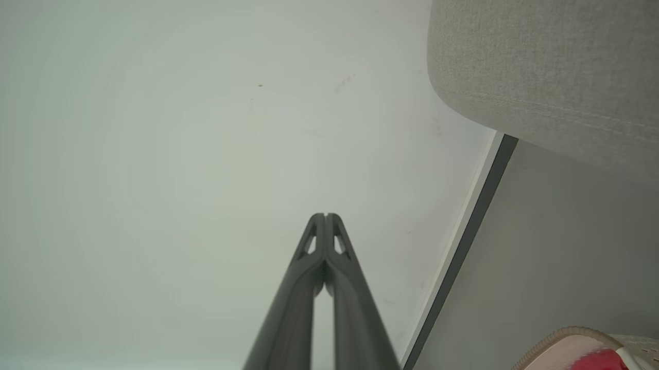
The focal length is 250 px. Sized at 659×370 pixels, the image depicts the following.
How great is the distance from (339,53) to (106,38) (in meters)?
0.43

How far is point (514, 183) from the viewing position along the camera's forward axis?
0.59 metres

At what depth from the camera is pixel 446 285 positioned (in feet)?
2.54

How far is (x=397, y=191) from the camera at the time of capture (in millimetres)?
620

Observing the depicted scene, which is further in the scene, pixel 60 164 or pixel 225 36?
pixel 60 164

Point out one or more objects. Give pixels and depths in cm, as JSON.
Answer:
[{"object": "seat", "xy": [545, 72], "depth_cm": 16.9}]

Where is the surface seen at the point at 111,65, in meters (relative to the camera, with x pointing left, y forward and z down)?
(0.414, 0.458, -0.269)

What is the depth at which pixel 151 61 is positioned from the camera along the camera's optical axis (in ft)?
1.52

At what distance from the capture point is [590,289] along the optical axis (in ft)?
1.33

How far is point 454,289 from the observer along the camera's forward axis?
789mm

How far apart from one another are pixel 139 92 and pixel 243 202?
0.30 metres

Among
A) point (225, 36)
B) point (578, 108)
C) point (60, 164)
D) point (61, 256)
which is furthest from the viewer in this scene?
point (61, 256)

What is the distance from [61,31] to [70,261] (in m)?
0.58

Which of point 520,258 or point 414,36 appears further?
point 520,258

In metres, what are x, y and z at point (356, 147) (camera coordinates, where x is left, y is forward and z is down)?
(-0.065, 0.563, -0.131)

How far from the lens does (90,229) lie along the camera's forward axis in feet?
2.03

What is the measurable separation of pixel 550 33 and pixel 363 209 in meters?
0.50

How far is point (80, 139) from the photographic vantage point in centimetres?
51.6
